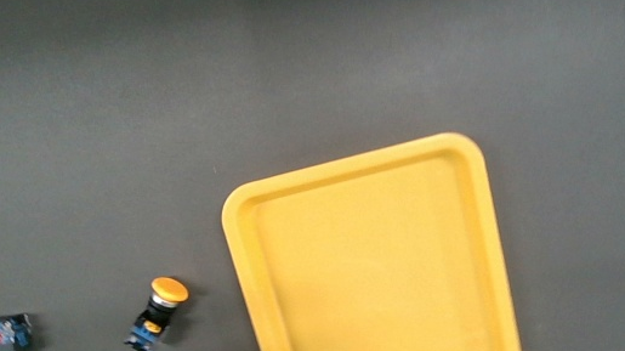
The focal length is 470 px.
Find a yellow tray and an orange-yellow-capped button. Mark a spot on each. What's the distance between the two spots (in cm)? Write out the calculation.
Yellow tray: at (368, 256), depth ≈ 50.5 cm
Orange-yellow-capped button: at (168, 288), depth ≈ 49.6 cm
Gap in the image plane ≈ 21.5 cm
Depth gap = 50.5 - 49.6 = 0.9 cm
Straight-line distance = sqrt(gap in the image plane^2 + depth gap^2) = sqrt(21.5^2 + 0.9^2) = 21.5 cm
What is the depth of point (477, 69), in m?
0.466
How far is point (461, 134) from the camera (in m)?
0.479
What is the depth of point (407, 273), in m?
0.508
